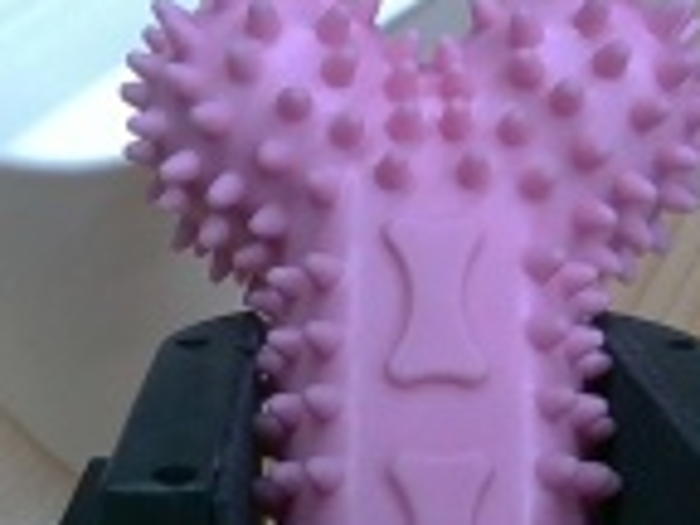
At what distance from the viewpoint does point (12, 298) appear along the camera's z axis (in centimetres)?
17.5

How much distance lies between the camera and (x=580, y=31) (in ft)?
0.299

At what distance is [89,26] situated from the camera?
342mm

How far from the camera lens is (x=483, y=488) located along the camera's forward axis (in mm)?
75

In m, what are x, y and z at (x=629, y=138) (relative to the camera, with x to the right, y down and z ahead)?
(0.023, -0.010, 0.090)

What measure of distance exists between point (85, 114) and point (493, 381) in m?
0.268

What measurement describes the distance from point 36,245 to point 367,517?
0.315 ft

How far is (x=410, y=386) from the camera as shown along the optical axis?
7.9 cm

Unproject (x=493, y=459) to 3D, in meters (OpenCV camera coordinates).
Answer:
(0.010, 0.014, 0.077)

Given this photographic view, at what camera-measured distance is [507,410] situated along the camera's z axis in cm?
7.9

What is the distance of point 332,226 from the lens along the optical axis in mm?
85

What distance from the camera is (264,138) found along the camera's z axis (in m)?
0.088

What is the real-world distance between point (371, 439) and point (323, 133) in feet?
0.086

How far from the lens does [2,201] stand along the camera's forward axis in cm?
14.7

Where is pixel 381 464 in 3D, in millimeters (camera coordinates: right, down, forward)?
(2, 15, 76)

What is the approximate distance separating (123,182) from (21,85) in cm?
20.1
